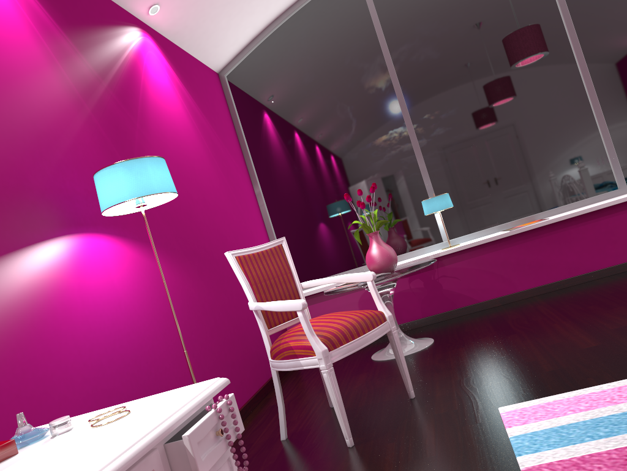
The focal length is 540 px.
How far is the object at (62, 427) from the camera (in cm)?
104.2
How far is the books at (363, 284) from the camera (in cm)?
346.7
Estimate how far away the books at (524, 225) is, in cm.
404.9
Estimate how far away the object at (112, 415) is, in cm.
102.1
